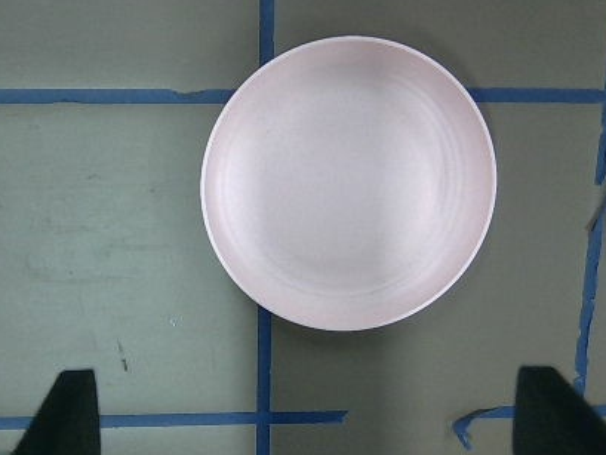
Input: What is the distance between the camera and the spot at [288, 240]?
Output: around 19.1 in
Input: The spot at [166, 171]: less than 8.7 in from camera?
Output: no
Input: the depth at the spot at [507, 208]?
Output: around 19.8 in
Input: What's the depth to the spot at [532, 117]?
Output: around 19.3 in
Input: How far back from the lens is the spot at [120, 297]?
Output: around 19.1 in
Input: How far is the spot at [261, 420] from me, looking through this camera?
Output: around 20.4 in
